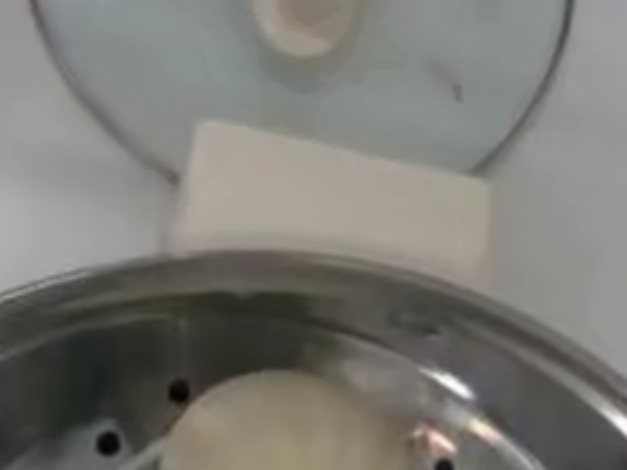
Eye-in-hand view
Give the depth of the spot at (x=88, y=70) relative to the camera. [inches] ~15.8 inches
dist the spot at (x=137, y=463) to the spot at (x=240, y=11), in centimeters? ~25.2 centimeters
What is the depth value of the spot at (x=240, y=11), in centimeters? ~42.5 centimeters
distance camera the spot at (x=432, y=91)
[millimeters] ~438 millimeters
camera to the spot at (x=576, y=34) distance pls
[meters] ~0.471 meters
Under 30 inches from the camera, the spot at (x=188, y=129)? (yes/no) yes
